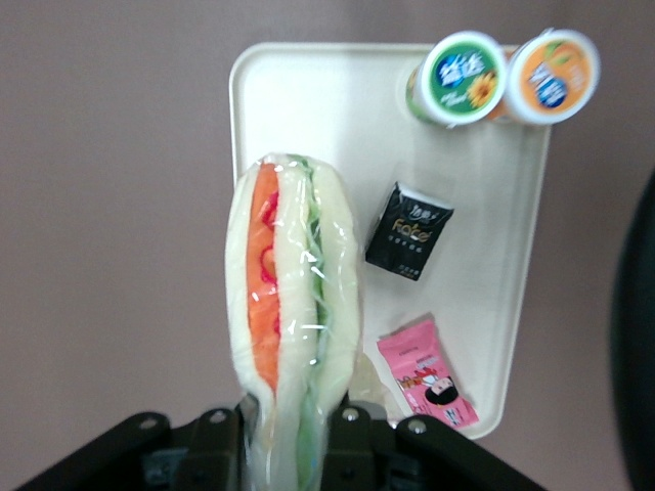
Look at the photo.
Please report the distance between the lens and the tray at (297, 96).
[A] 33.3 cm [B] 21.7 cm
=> A
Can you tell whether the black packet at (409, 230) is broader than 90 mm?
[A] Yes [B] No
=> B
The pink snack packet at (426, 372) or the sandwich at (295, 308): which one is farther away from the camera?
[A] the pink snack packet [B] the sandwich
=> A
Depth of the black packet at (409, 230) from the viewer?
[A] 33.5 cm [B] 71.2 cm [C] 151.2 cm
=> A
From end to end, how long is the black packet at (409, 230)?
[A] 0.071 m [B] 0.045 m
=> A
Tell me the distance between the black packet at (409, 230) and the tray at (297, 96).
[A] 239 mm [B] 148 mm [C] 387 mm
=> B
